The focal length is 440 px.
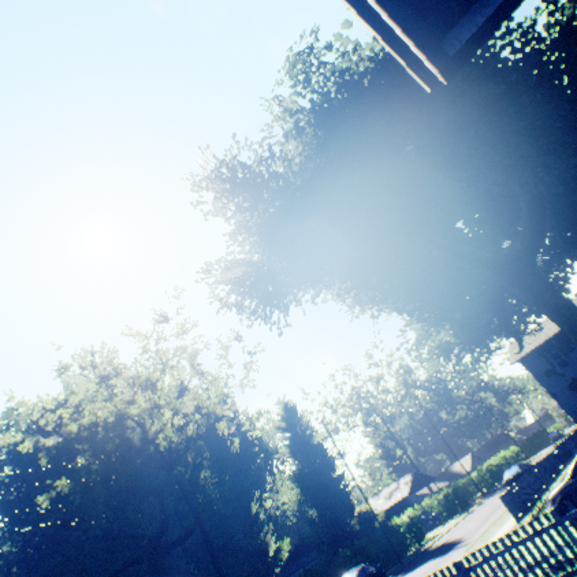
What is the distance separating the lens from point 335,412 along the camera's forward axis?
262 feet

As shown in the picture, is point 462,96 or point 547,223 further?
point 547,223

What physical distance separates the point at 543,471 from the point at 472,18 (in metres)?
32.8

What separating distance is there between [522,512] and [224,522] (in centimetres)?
5480

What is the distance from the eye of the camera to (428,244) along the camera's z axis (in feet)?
81.1

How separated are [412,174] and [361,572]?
2426 cm

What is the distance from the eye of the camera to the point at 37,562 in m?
56.6

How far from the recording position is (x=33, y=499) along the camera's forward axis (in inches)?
2092

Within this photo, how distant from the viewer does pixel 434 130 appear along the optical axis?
19931mm

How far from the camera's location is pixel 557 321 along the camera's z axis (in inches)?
1026

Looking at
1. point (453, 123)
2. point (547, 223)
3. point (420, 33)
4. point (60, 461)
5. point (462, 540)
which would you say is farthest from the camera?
point (60, 461)

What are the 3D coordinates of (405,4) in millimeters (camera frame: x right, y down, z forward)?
(635, -1561, 2312)

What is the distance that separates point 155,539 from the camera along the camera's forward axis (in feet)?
186

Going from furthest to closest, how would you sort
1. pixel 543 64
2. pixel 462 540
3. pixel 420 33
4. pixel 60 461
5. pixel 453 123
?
pixel 60 461, pixel 462 540, pixel 543 64, pixel 453 123, pixel 420 33

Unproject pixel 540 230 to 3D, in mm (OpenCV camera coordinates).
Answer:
(13255, -3222, 23779)

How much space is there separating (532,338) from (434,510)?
37.9 metres

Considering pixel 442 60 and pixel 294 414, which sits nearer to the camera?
pixel 442 60

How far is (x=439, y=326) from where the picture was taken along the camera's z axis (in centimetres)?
3013

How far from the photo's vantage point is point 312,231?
24988 mm

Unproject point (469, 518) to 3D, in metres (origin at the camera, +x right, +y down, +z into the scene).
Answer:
(15.20, 19.26, 39.86)

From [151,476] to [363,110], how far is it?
44.0m

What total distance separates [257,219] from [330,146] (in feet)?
21.6

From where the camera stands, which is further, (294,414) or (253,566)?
(253,566)
